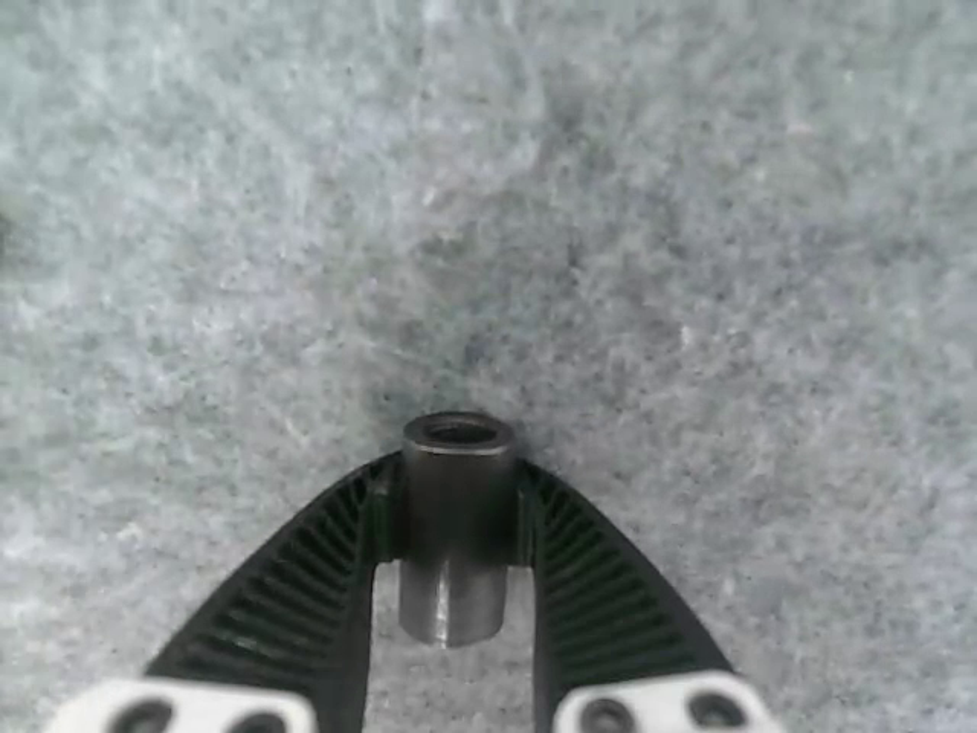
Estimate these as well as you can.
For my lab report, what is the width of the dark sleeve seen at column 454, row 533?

2 centimetres

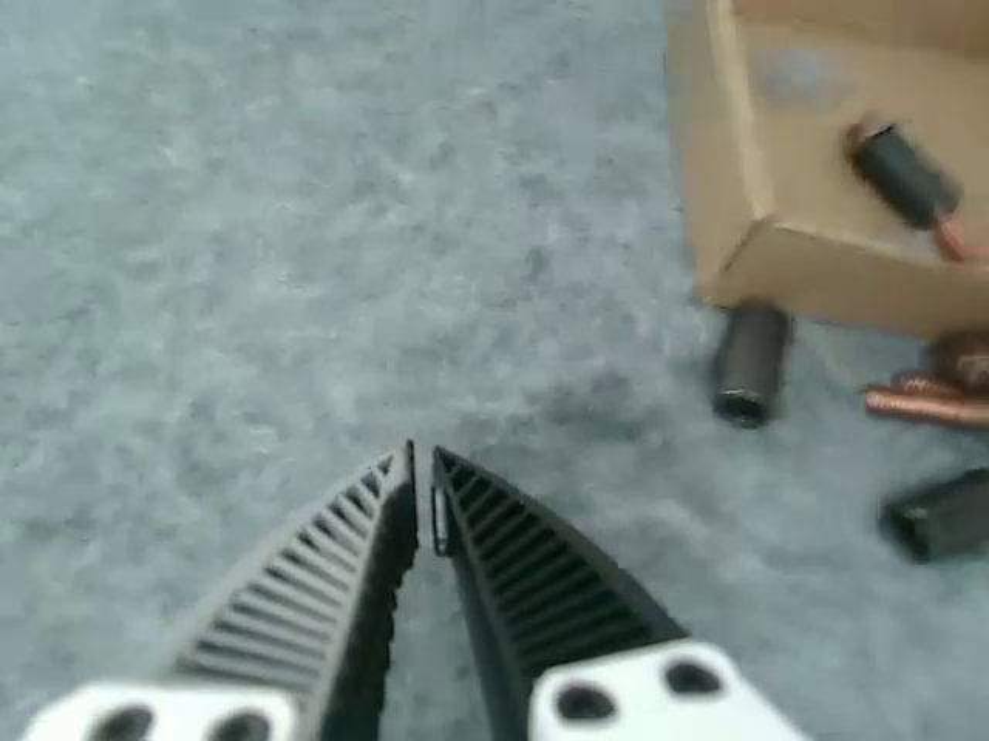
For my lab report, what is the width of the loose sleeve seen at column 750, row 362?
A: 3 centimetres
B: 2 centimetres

B

